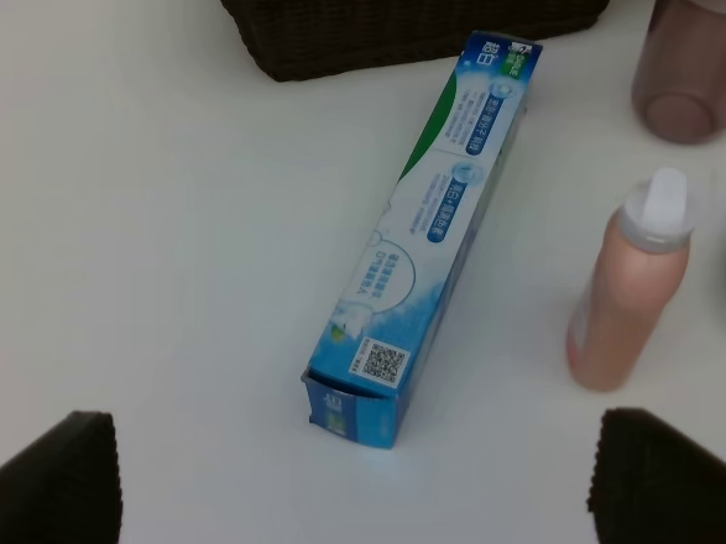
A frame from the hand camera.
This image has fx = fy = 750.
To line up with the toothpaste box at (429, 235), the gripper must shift right.
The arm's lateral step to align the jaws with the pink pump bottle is 11.2 centimetres right.
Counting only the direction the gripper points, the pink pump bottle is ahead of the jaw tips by 16.6 centimetres.
